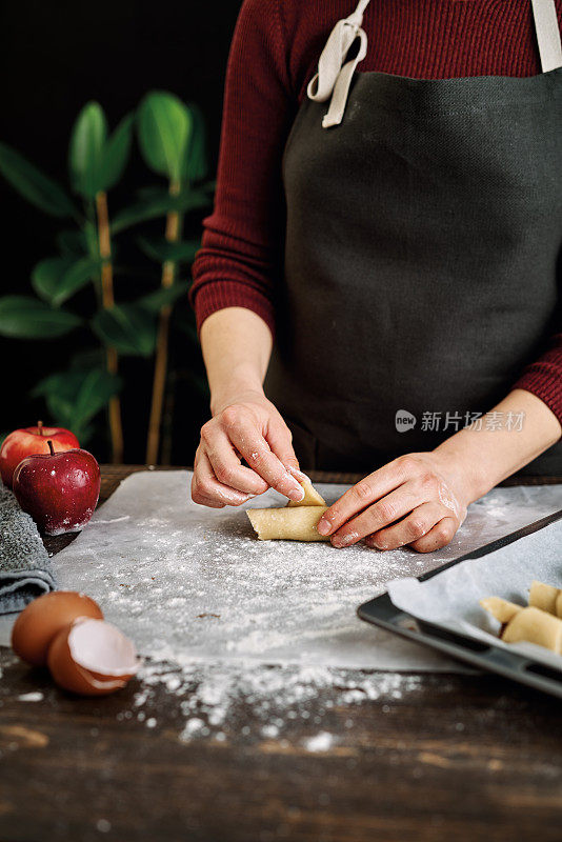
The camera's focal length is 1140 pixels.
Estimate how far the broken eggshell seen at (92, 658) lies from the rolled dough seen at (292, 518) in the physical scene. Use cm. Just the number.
23.5

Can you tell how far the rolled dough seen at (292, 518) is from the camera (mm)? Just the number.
811

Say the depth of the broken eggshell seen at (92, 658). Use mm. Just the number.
611

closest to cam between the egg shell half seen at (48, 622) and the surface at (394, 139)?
egg shell half seen at (48, 622)

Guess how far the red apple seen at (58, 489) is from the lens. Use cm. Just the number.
81.5

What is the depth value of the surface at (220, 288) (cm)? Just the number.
101.2

